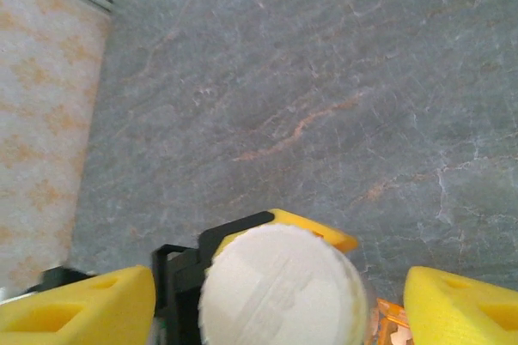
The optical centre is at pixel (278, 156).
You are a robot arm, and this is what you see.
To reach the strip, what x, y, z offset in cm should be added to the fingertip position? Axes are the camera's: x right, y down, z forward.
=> (9.9, 11.9, 20.1)
